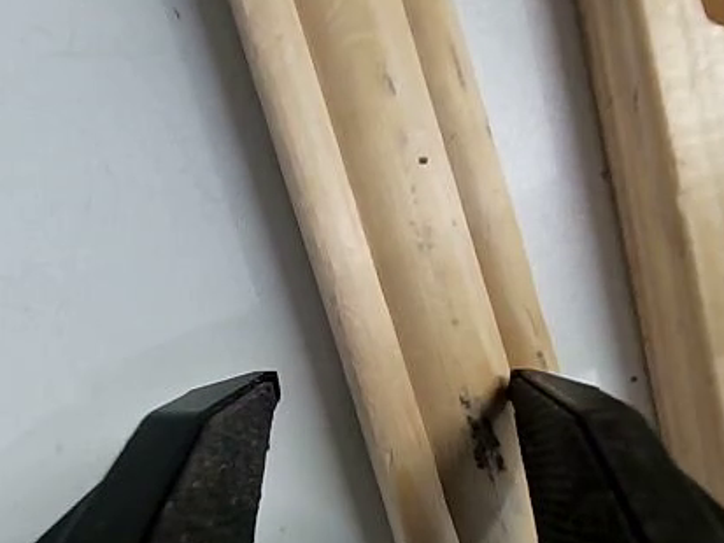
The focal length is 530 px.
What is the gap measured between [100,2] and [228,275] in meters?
0.062

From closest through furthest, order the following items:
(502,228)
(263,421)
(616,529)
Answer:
(616,529) → (263,421) → (502,228)

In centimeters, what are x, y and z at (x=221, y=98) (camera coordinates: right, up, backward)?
(-3.0, 3.6, -12.2)

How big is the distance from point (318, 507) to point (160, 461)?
2.19 inches

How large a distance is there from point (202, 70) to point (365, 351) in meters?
0.072

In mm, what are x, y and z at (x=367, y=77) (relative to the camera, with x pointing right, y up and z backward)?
(1, 35, -105)

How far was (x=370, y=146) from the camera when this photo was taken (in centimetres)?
10.3

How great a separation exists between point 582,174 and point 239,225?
7.8 centimetres

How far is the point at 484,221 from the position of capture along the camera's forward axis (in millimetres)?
106

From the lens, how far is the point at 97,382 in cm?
10.9

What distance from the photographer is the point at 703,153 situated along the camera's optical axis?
0.352ft

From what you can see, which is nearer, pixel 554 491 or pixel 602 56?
pixel 554 491

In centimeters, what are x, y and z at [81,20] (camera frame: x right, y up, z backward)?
(-5.8, 5.1, -12.1)

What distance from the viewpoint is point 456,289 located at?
101mm

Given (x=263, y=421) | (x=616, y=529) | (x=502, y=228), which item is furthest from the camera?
(x=502, y=228)

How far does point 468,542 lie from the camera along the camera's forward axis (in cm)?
9.3

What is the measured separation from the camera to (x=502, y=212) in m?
0.107

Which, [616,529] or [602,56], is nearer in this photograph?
[616,529]

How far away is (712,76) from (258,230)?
0.097 m

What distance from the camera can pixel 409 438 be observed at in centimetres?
9.5

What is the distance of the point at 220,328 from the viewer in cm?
11.4

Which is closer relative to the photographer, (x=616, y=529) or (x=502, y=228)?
(x=616, y=529)
